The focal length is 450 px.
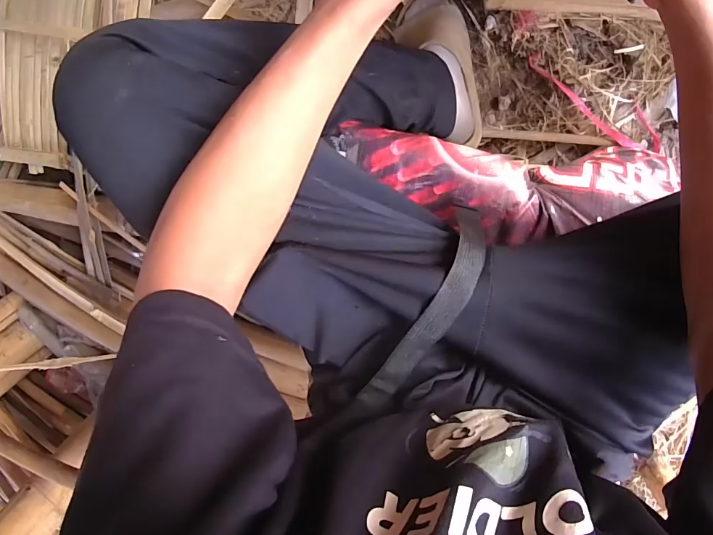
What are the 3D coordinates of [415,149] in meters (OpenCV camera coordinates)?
(0.059, -0.118, 0.434)

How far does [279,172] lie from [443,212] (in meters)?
0.230

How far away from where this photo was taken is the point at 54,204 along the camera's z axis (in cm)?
82.0

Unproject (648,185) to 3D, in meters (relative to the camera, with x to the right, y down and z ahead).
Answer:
(0.328, -0.081, 0.417)

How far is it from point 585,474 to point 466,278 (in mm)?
173

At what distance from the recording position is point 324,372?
0.410 m

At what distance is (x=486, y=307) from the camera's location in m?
0.323

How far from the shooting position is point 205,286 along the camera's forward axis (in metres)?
0.255

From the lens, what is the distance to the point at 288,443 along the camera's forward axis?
232mm

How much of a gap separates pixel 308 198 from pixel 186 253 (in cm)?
11.4

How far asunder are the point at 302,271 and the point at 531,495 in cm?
21.6

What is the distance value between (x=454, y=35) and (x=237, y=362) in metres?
0.529

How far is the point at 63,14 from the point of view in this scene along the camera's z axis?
2.103 feet

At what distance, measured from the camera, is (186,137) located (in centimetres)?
29.3

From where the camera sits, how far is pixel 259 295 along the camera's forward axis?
34.4cm

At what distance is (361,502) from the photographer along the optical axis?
0.713 feet

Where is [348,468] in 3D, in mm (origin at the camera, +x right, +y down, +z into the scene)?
(-6, 116, 238)

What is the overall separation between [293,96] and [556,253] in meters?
0.228
